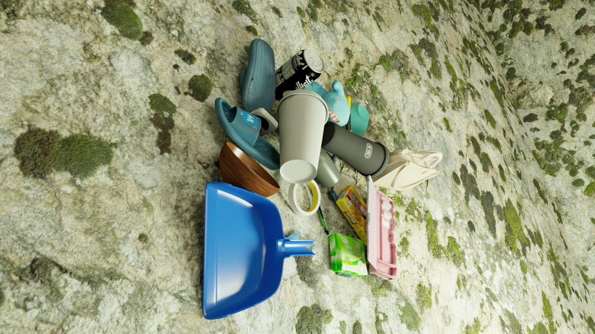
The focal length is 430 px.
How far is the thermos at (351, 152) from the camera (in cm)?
116.9
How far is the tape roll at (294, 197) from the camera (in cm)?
102.1
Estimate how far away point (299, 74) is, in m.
1.052
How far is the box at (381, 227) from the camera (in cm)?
111.0
